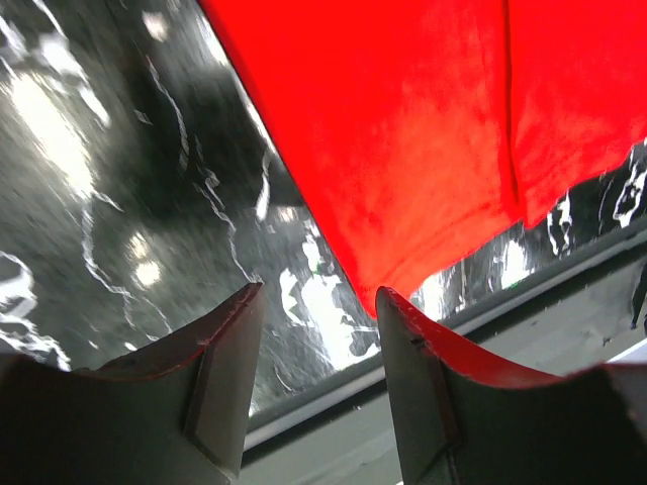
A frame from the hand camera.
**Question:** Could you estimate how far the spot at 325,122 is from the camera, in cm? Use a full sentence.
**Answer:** In camera coordinates, the spot at 325,122 has a depth of 15.8 cm.

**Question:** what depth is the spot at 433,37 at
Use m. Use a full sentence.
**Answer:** The z-distance from the camera to the spot at 433,37 is 0.158 m.

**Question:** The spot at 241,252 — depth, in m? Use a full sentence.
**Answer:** The spot at 241,252 lies at roughly 0.177 m from the camera.

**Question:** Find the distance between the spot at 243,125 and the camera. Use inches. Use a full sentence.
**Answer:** The spot at 243,125 sits 6.0 in from the camera.

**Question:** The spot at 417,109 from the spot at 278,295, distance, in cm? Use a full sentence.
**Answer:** The 3D distance between the spot at 417,109 and the spot at 278,295 comes to 10.8 cm.

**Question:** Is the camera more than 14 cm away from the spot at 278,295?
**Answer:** Yes

